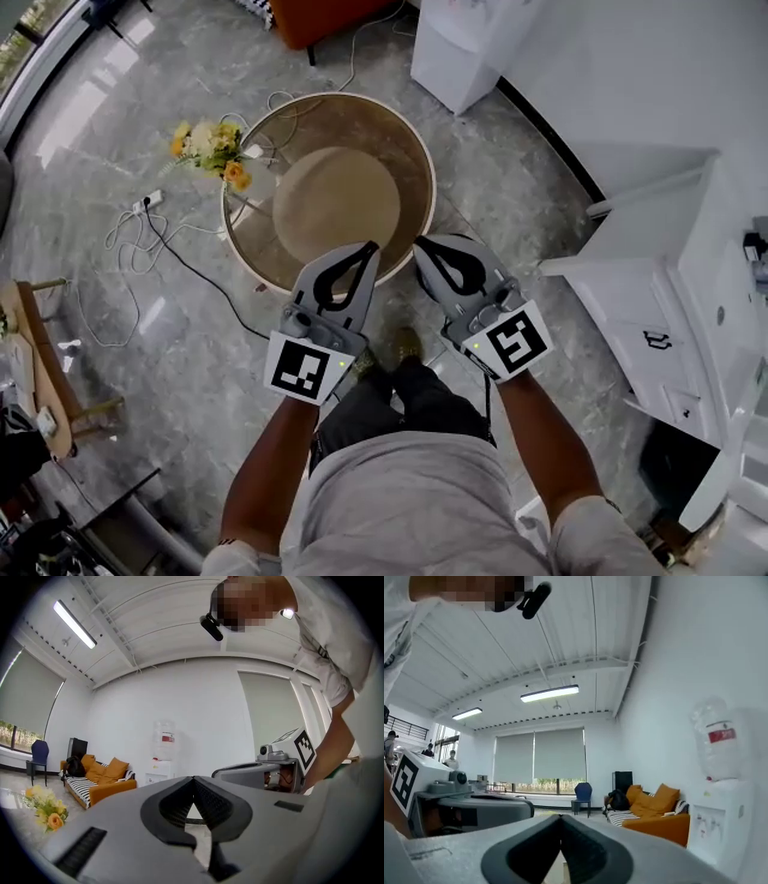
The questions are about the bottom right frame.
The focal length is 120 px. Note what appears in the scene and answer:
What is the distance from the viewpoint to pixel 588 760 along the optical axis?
3828mm

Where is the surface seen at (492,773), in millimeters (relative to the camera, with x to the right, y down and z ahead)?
(-3120, 1541, 3770)

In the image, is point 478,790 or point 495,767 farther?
point 495,767

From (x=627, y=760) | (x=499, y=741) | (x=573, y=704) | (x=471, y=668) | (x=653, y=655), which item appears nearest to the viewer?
(x=653, y=655)

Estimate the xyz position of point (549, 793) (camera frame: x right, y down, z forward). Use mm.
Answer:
(-888, 2140, 3773)

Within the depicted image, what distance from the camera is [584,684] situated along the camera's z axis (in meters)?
2.951

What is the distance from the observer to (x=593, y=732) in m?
4.156

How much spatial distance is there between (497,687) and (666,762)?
10.951ft

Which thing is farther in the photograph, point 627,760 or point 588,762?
point 588,762

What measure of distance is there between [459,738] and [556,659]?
18.205 feet

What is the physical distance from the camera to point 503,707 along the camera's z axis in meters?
3.360

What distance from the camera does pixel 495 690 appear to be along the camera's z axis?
2.400 metres

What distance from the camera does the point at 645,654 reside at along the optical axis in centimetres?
180.7

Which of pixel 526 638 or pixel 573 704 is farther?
pixel 573 704

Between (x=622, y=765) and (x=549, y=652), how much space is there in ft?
11.361

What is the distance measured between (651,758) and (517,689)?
123.90 inches

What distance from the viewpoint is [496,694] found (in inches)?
100.57

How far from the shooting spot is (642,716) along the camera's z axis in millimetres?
2209

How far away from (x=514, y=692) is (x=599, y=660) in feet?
6.812

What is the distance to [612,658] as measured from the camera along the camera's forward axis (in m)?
2.252

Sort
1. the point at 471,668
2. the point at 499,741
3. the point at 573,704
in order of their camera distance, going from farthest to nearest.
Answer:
the point at 499,741 → the point at 573,704 → the point at 471,668

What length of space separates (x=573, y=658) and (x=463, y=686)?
2.566 meters

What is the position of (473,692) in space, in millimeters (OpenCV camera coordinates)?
(-2530, -1034, 2501)
